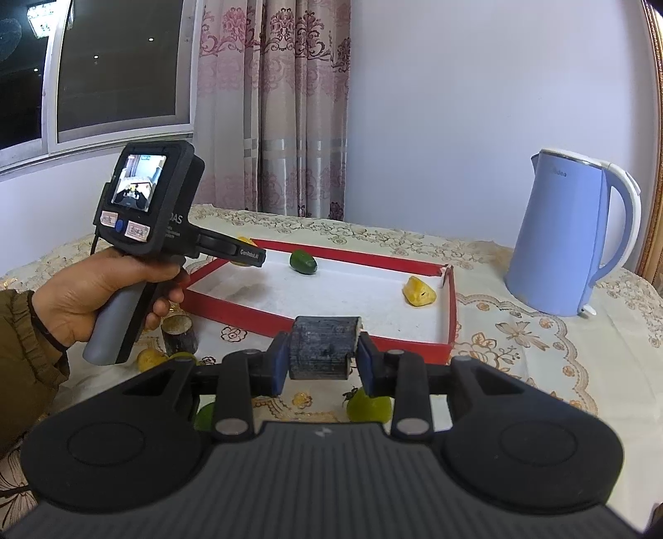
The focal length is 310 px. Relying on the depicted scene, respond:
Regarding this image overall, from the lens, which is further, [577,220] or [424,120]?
[424,120]

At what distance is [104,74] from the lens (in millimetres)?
739

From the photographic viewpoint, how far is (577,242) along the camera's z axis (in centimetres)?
32.1

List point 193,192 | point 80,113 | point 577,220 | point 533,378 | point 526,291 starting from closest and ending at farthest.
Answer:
point 193,192
point 533,378
point 577,220
point 526,291
point 80,113

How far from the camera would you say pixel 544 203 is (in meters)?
0.351

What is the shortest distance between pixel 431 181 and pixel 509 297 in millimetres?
840

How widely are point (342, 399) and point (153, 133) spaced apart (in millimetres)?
1096

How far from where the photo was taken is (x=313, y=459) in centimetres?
4.8

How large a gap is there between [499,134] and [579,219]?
2.450 ft

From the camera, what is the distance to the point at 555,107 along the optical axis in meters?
0.691

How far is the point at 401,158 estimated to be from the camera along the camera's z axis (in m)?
1.206

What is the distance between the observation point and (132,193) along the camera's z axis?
0.664 feet

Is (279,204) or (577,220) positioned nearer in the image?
(577,220)

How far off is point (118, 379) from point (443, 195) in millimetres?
1174

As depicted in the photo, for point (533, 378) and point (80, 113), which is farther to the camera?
point (80, 113)

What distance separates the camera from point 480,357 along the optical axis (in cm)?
28.4

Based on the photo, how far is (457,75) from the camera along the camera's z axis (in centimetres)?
92.2

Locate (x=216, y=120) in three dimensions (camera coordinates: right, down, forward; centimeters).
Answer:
(-35.2, -47.2, 91.5)

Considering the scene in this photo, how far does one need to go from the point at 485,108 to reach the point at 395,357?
44.64 inches

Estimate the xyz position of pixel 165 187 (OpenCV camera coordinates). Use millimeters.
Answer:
(-109, -52, 191)

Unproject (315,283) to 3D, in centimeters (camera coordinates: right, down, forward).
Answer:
(-0.9, 3.0, 43.2)

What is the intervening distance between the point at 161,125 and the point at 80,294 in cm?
104.1

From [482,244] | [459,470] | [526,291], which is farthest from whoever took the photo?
[482,244]
